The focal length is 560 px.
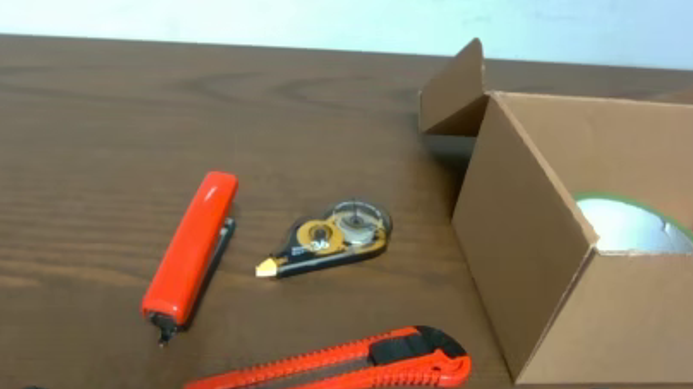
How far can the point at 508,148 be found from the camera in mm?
306

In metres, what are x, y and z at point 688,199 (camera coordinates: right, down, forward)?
(0.239, 0.004, 0.403)

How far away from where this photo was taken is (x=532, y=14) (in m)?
0.62

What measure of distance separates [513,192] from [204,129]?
0.846ft

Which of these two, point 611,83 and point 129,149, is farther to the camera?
point 611,83

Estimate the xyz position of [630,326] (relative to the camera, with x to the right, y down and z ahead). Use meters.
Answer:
(0.131, 0.061, 0.262)

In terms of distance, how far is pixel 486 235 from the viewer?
33.2 cm

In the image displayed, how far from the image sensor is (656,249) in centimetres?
32.7

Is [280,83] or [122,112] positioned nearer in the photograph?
[122,112]

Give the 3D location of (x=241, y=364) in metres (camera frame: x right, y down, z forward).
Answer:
(-0.054, 0.086, 0.276)

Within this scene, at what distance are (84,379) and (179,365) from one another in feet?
0.15

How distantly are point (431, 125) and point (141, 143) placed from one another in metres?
0.22

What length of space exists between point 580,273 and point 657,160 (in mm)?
186

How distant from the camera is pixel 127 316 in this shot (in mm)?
289

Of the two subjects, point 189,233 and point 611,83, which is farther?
point 611,83

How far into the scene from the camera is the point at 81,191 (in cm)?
36.7

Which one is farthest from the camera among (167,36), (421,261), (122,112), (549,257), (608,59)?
(608,59)

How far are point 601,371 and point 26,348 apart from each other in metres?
0.29

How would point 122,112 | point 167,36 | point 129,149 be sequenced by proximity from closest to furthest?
point 129,149 < point 122,112 < point 167,36

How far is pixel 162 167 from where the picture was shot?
0.40 m

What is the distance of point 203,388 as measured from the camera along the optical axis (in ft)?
0.83

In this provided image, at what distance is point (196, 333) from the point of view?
0.29 m

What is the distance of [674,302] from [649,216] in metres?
0.10
